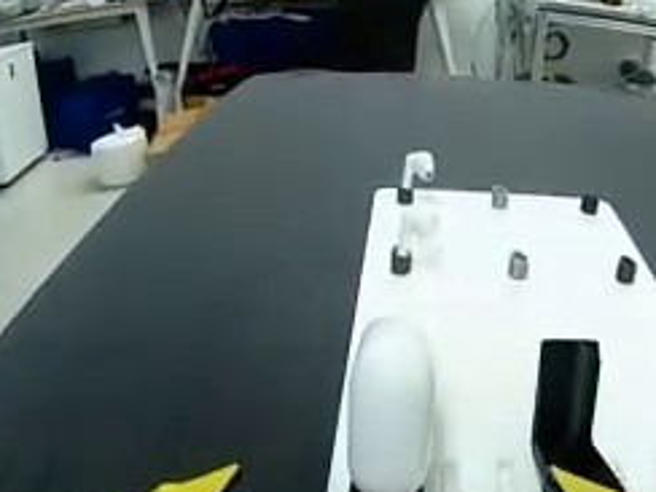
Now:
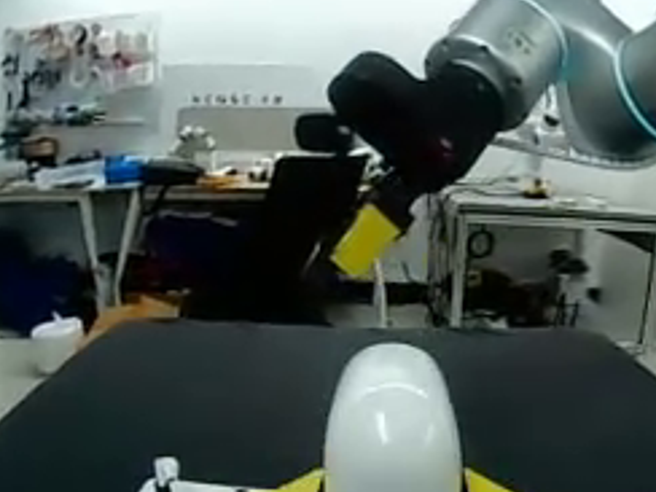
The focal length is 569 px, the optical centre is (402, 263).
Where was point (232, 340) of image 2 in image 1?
[390, 85]
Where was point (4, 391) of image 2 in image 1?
[65, 212]
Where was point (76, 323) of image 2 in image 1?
[139, 132]
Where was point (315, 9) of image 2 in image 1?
out of view
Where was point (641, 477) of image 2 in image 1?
out of view
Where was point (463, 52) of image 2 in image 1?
out of view
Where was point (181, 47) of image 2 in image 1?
out of view
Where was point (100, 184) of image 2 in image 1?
out of view
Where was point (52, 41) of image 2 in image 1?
out of view
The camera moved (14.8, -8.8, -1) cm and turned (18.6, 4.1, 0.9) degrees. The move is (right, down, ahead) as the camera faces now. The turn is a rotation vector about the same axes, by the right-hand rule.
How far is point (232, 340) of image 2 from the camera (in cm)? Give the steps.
Match in image 1: (390, 85)
Lens distortion: too large to triangulate
Estimated depth ≈ 68.2 cm
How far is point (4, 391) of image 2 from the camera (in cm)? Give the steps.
Match in image 1: (65, 212)
Lens distortion: too large to triangulate
Estimated depth ≈ 187.4 cm
